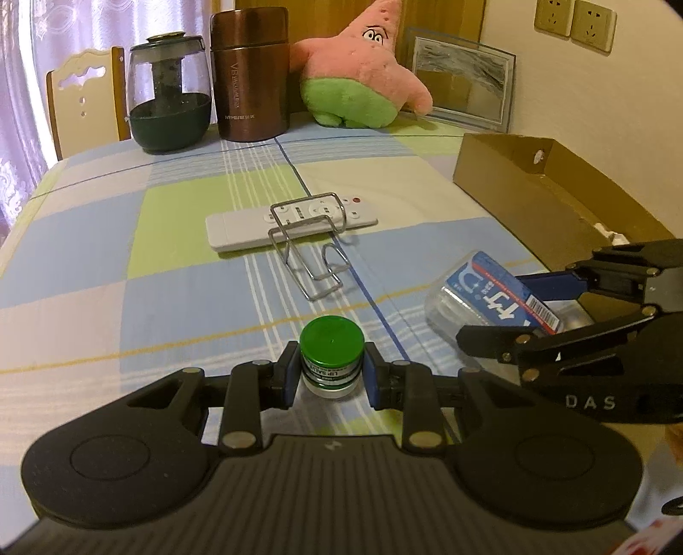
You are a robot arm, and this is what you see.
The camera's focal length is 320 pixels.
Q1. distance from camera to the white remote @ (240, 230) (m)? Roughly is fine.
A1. 0.24

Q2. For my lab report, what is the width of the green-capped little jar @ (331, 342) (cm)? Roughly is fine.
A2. 3

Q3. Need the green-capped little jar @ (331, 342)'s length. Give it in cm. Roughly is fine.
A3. 4

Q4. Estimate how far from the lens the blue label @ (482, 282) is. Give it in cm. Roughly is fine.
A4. 17

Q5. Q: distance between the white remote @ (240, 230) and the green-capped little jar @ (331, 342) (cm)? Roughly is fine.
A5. 14

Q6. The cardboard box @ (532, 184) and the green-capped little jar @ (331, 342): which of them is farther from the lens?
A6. cardboard box

